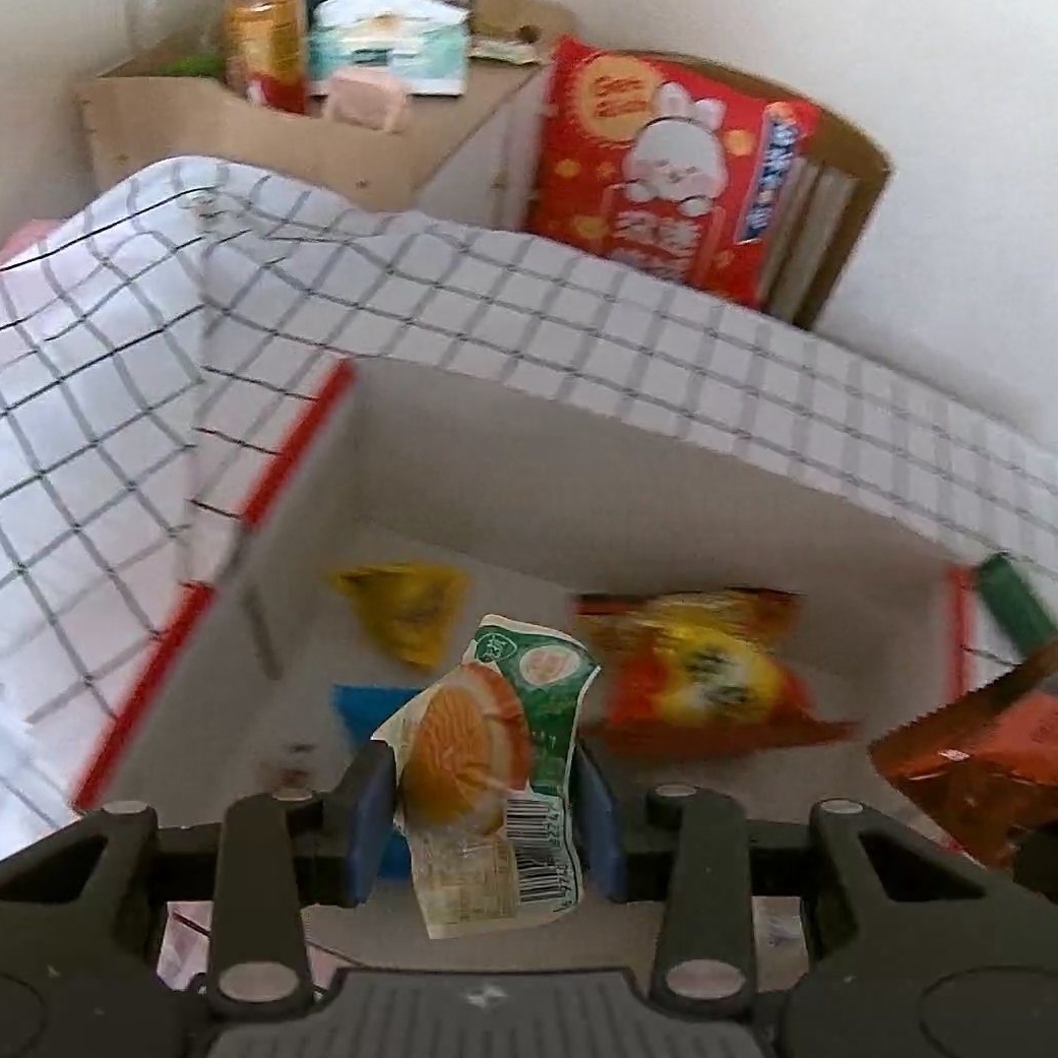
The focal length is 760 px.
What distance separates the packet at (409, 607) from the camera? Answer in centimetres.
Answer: The range from the camera to the packet at (409, 607) is 32.7 centimetres.
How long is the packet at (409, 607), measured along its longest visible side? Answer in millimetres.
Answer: Measured end to end, the packet at (409, 607) is approximately 56 millimetres.
